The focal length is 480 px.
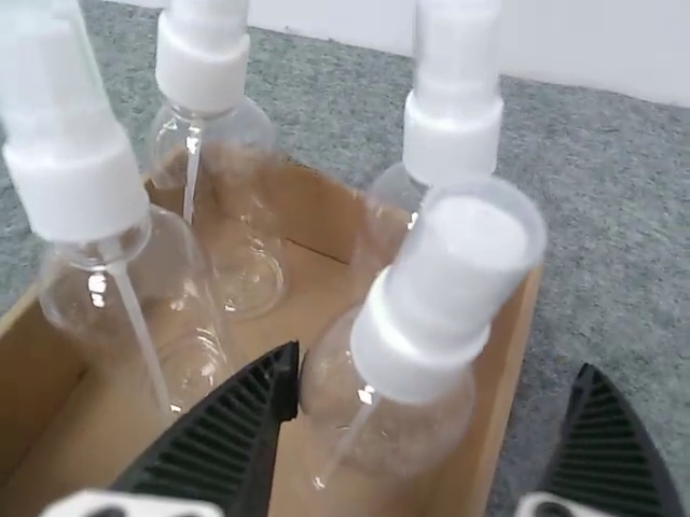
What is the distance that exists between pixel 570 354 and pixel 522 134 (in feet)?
0.475

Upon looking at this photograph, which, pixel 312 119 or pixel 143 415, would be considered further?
pixel 312 119

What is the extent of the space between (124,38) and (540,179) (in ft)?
1.015

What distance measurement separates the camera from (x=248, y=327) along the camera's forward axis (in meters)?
0.232

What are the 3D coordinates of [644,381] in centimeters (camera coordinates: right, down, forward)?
(13.1, 5.5, 22.0)

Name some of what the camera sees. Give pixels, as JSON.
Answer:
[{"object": "spray bottle", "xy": [432, 323]}]

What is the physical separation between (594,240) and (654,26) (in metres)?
0.161

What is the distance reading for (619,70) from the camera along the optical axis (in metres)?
0.335

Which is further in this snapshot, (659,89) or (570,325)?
(659,89)

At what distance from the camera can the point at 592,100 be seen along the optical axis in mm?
323

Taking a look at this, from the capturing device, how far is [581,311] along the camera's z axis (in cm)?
23.6

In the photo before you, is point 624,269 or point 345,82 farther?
point 345,82

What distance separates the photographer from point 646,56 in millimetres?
324

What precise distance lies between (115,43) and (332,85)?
0.162 metres

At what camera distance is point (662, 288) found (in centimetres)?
24.5

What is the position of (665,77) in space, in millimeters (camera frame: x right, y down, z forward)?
(211, -124, 330)

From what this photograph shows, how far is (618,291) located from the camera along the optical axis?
24.2 centimetres

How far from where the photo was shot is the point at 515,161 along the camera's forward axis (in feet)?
0.950
